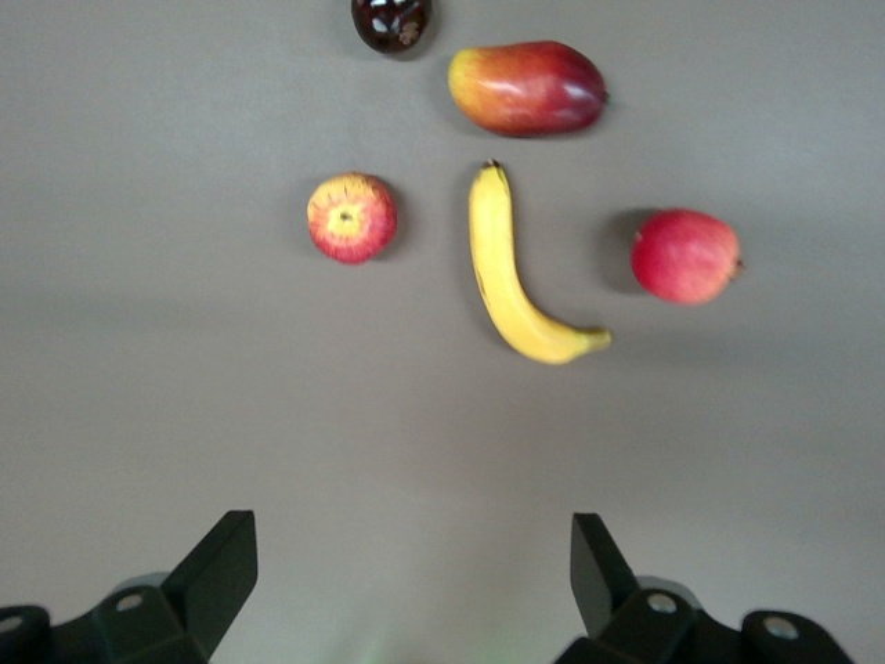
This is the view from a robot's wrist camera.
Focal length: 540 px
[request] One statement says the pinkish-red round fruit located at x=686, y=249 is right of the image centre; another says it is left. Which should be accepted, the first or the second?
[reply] the first
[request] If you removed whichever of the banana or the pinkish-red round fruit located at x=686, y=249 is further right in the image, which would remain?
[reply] the banana
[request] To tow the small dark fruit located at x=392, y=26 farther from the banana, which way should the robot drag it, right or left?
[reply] left
